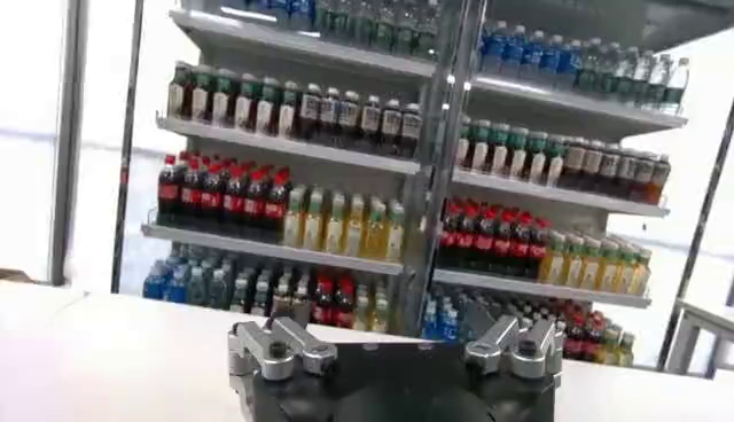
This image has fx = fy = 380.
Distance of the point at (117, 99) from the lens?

1.79 m.

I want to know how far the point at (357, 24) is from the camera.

1.29 m.

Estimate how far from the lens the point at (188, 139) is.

1.55 m.

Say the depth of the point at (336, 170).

1.58 m.

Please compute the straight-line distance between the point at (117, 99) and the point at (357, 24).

1.27 m.

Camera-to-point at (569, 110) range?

1.43 m.

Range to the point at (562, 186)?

1.43 m.

